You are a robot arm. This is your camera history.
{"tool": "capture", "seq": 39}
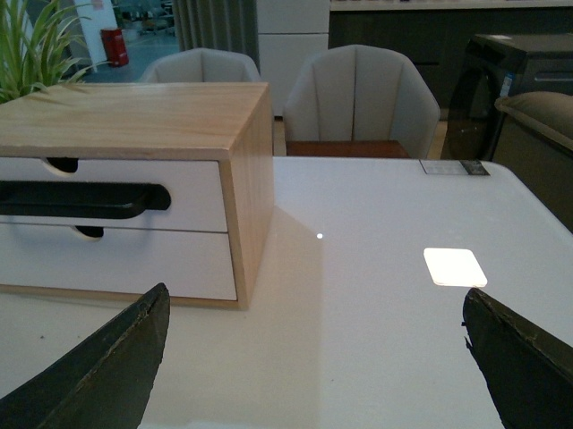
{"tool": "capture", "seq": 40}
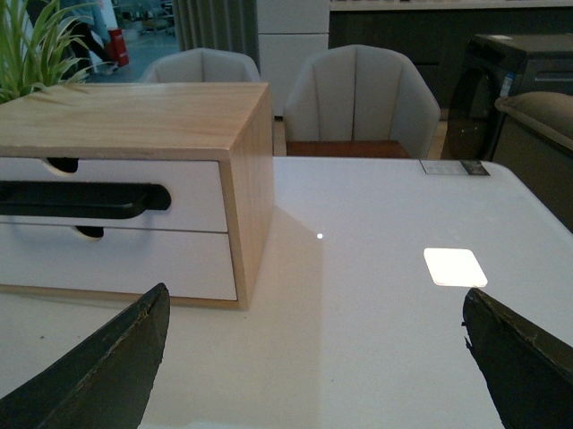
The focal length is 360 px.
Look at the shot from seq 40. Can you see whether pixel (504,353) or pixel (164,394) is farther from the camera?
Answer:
pixel (164,394)
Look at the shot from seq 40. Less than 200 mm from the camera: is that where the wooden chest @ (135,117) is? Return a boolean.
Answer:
False
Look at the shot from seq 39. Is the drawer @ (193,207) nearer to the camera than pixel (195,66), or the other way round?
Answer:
drawer @ (193,207)
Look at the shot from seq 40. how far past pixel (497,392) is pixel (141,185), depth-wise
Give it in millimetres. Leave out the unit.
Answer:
262
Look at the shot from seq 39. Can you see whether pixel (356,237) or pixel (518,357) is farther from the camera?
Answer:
pixel (356,237)
